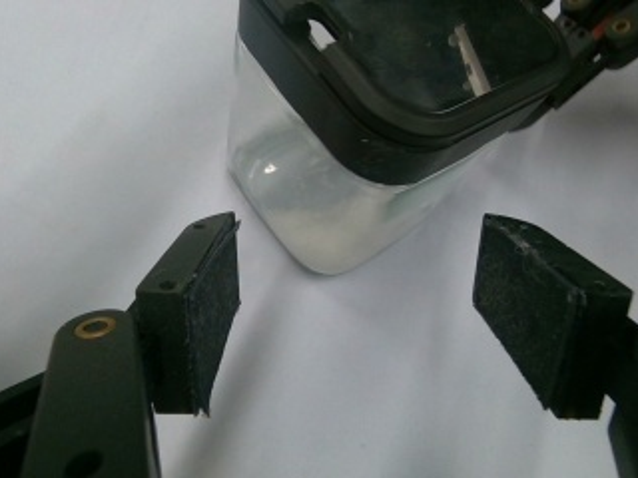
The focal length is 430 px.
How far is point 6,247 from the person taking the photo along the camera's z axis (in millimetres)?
145

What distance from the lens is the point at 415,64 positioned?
104 millimetres

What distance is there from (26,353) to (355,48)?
132 mm

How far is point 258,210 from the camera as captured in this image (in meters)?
0.167

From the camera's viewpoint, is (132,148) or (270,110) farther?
(132,148)

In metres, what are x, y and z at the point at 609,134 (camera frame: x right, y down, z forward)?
(0.164, -0.059, 0.244)

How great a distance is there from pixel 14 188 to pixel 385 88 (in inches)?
5.42

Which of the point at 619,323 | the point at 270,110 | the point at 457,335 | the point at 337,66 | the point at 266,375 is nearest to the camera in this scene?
the point at 619,323

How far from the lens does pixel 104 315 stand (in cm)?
7.2

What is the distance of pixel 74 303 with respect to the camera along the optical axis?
0.142m

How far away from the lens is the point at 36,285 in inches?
5.59

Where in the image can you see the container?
(321, 210)

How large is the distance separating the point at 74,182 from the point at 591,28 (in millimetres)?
205

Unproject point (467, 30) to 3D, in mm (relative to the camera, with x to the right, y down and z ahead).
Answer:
(39, -55, 115)

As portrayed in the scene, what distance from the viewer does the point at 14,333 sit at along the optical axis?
134mm

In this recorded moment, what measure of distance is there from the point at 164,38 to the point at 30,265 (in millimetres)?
120

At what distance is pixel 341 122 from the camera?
102 mm
